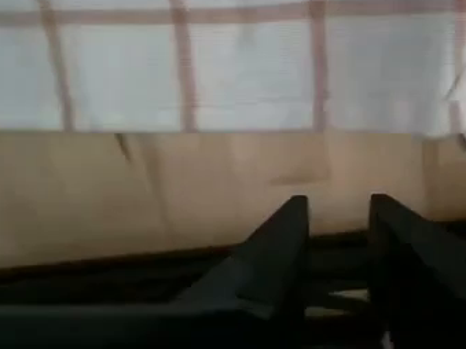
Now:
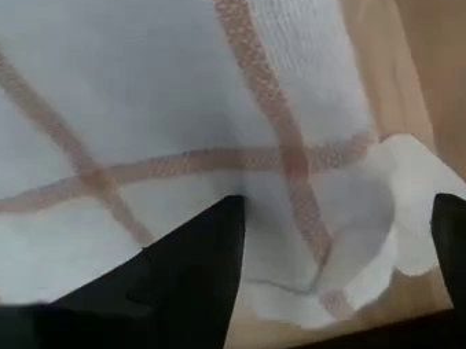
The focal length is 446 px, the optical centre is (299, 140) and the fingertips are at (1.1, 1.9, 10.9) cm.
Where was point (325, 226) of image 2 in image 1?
[463, 57]
